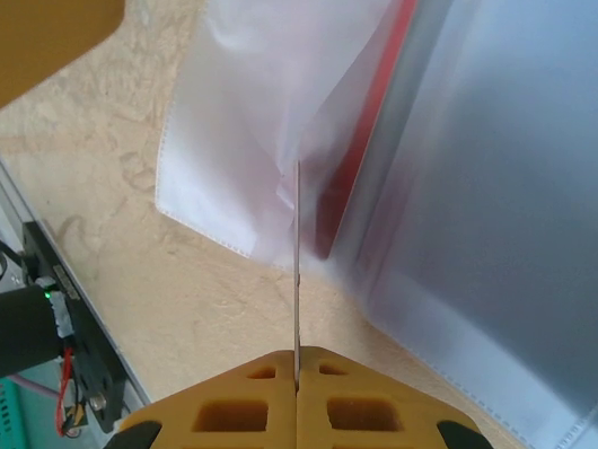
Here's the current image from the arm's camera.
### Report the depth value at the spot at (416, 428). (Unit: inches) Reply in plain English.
Maybe 2.5 in.

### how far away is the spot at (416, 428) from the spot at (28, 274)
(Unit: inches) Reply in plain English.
The distance is about 16.5 in.

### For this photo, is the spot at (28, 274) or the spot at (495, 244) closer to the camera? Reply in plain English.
The spot at (495, 244).

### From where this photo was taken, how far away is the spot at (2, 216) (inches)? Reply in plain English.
19.8 in from the camera.

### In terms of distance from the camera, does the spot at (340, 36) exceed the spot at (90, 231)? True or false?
false

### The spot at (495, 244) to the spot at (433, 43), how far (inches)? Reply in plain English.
Around 1.8 in.

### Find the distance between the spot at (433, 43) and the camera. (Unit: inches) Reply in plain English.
3.9 in from the camera.

